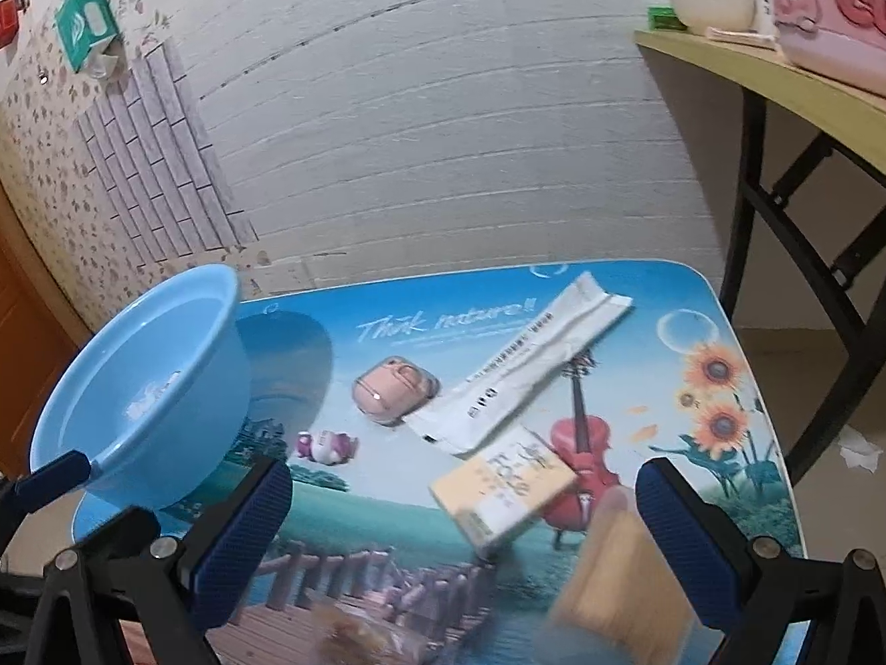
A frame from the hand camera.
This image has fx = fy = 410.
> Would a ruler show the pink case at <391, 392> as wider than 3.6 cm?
Yes
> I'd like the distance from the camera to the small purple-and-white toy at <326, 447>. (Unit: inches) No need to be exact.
10 in, roughly.
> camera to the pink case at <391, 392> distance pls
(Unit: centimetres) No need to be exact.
It's about 26 cm away.
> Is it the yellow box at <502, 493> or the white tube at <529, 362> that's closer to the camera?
The yellow box is nearer.
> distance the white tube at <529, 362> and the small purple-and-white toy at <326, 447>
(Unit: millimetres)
About 143 mm apart.
